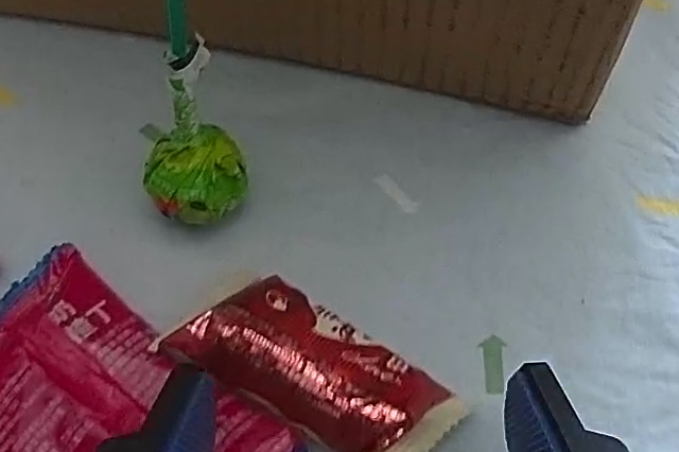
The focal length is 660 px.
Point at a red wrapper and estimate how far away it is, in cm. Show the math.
Location: (272, 343)
Endpoints: (212, 307), (434, 444)
Span in pixels = √((434 - 212)² + (444 - 307)²) = 261 px
Real span ≈ 5.3 cm
Distance = focal length × real span / span in pixels = 660 × 5.3 / 261 = 13.4 cm
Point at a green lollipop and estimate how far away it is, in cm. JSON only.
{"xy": [194, 171], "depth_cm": 15.1}
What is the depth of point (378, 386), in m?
0.124
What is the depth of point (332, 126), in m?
0.185
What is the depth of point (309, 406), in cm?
12.3
